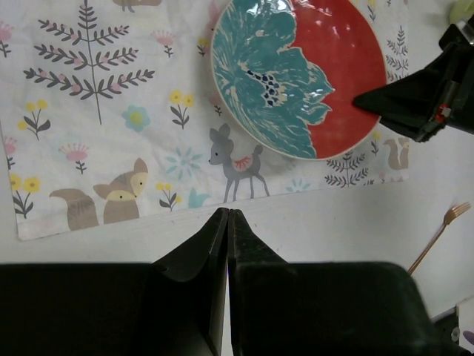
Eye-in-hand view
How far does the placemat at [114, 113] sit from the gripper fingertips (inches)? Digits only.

7.9

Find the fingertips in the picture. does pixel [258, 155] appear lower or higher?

higher

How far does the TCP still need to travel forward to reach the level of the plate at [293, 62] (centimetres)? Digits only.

25.5

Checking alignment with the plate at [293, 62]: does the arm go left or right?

right

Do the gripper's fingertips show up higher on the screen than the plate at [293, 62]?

no

